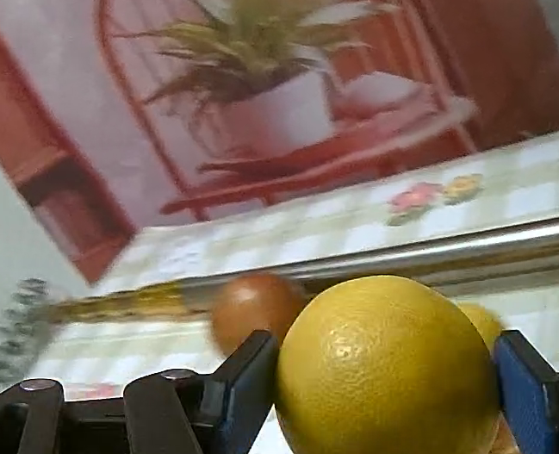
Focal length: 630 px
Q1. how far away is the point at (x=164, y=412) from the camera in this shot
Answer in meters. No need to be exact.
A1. 0.09 meters, roughly.

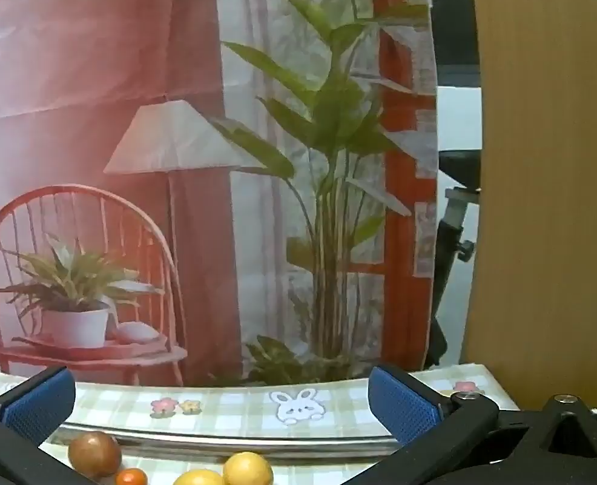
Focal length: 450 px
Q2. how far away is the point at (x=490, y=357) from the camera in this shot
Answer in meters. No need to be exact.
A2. 0.71 meters, roughly.

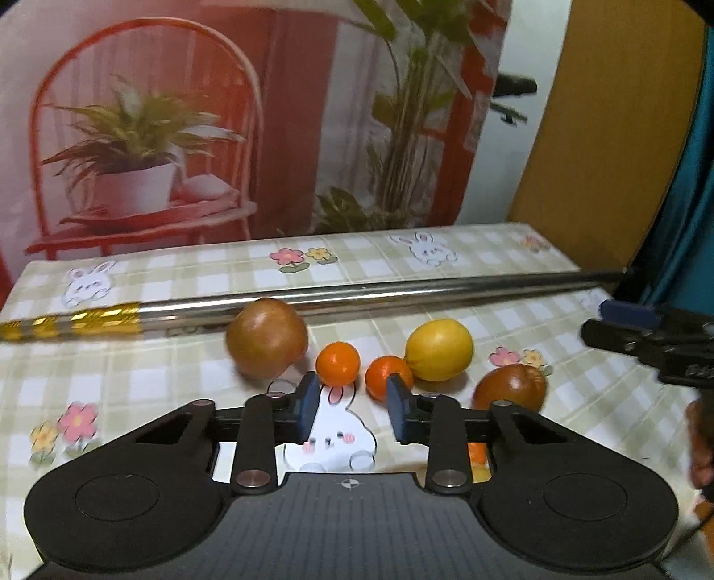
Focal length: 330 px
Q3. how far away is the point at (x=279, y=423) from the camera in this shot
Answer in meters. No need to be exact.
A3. 0.10 meters, roughly.

